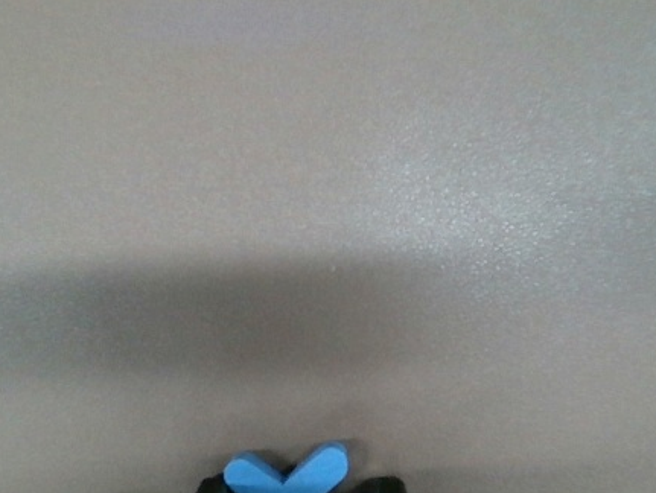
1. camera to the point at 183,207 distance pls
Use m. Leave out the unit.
0.154
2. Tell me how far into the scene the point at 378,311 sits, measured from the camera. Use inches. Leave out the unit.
5.9
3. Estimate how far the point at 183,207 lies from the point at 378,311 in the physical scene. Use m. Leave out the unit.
0.057
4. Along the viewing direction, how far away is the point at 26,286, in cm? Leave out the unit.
15.4
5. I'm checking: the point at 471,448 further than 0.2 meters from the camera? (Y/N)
N
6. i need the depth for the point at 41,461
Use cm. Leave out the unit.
15.3
